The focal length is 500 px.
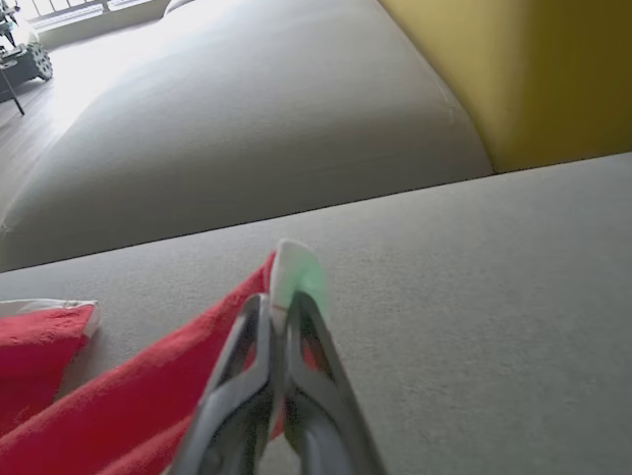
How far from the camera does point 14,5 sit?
3.16 m

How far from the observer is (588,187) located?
1.067 ft

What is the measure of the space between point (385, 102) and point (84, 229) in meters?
0.35

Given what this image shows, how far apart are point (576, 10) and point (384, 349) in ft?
1.12

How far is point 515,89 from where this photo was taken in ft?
1.61

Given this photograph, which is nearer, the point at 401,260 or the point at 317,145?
the point at 401,260

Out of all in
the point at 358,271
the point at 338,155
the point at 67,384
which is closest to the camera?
the point at 67,384

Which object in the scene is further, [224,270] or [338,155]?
[338,155]

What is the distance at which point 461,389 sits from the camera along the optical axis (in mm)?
206

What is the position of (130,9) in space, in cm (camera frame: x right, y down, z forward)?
(-130.1, -159.8, 348.4)

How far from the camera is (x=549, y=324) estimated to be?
22.8 centimetres

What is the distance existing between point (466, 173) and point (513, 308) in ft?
1.02

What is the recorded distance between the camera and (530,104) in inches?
18.95

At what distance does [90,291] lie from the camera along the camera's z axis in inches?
12.87

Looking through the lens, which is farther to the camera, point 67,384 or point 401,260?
point 401,260

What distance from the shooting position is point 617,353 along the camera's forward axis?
0.690 feet

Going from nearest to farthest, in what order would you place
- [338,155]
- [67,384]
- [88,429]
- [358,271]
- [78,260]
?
[88,429] → [67,384] → [358,271] → [78,260] → [338,155]

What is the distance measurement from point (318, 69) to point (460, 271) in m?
0.45

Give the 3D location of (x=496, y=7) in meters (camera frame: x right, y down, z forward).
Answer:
(0.166, -0.212, 0.489)

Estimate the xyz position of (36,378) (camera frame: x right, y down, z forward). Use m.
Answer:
(-0.137, 0.069, 0.231)

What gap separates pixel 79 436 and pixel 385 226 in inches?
8.40

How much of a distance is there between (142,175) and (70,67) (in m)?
2.79

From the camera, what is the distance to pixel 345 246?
0.31 m
